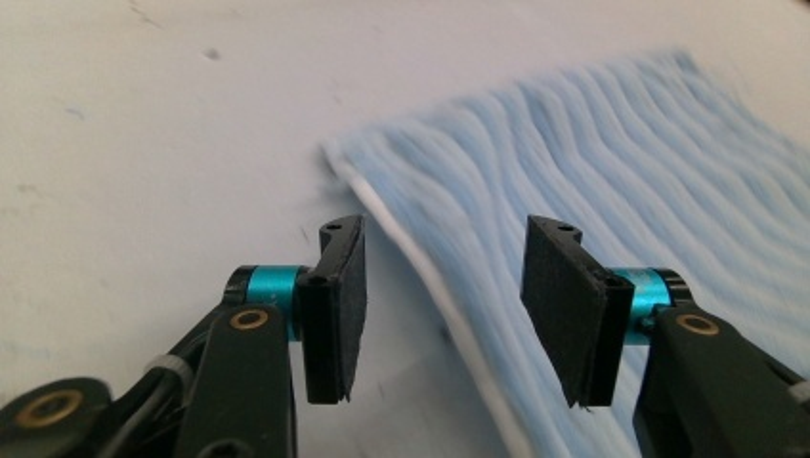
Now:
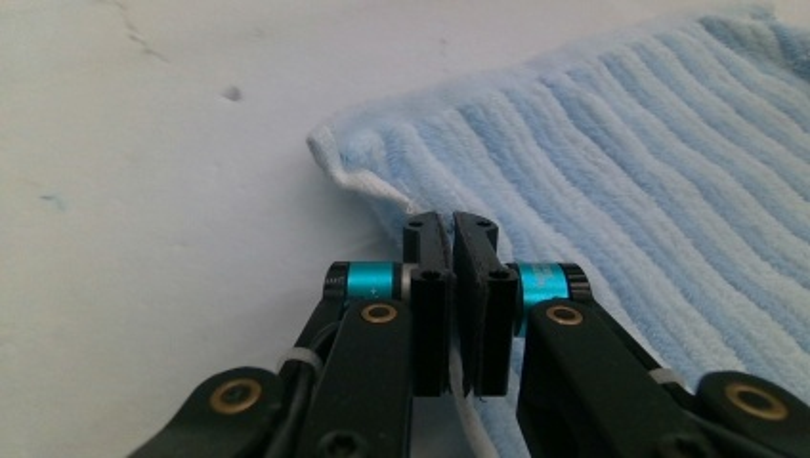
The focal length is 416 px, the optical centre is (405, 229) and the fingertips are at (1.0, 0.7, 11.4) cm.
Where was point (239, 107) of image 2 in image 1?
[218, 65]
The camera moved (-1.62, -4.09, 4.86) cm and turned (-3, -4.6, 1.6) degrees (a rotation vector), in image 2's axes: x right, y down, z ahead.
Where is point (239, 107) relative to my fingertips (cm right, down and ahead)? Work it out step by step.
Match in image 1: (218, 65)
Lens distortion: small
Corrected for the turn = (218, 65) rotated by (3, 4.6, -1.6) degrees = (249, 50)
Parallax in y = 50 − 107 = -57 px
Pixels from centre = 50 − 229 = -179 px
Depth = (focal length × move down − pixels from centre × move ahead) / parallax = (416 × (-4.09) − (-179) × 4.86) / (-57) = (-1701.44 − (-869.94)) / (-57) = -831.5 / (-57) = 14.6 cm
Right of the camera = (x − centre x) × depth / focal length = (239 − 405) × 14.6 / 416 = -5.8 cm
Down from the camera = (y − centre y) × depth / focal length = (107 − 229) × 14.6 / 416 = -4.3 cm
Offset = (right, down, depth) − fingertips = (-5.8, -4.3, 14.6) − (1.0, 0.7, 11.4) = (-6.8, -5.0, 3.2) cm
Is that point where the fingertips would close? no
